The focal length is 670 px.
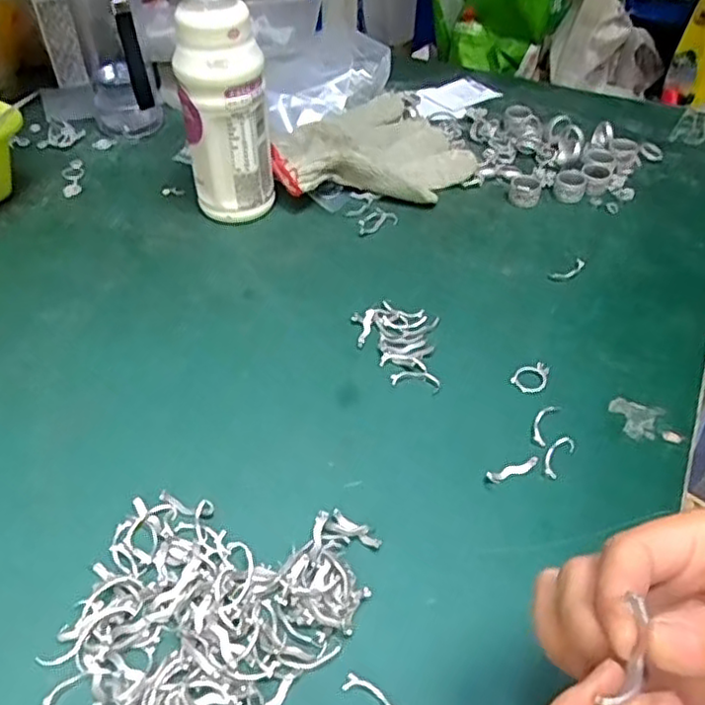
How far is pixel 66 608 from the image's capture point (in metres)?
0.339

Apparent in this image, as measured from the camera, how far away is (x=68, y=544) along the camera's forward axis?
36.6 centimetres

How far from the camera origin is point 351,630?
13.01 inches

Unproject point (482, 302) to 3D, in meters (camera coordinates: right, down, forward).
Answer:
(0.099, -0.038, 0.512)

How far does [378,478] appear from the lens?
0.397 meters

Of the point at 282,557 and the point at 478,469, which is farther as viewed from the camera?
the point at 478,469

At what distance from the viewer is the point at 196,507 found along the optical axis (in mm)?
378

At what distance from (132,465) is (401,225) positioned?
11.91 inches

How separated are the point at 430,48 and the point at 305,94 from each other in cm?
115.4

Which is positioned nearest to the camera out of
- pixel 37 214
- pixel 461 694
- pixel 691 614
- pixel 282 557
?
pixel 691 614

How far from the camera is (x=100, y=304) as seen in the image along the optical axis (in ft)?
1.651

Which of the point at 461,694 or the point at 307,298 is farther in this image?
the point at 307,298

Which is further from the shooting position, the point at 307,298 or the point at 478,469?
the point at 307,298

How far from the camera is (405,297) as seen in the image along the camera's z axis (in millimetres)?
506

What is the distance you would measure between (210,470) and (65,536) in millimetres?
85

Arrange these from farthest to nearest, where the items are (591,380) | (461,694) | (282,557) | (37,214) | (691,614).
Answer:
1. (37,214)
2. (591,380)
3. (282,557)
4. (461,694)
5. (691,614)

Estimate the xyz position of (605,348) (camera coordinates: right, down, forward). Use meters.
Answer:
(0.181, -0.003, 0.482)

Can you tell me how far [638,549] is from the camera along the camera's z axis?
0.667 ft

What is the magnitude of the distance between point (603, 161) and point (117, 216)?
447 mm

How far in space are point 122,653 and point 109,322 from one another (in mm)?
246

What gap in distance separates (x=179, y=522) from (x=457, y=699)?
171mm

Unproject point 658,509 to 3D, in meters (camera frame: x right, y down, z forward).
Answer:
(0.175, 0.090, 0.386)

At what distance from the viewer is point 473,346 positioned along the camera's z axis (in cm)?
47.6
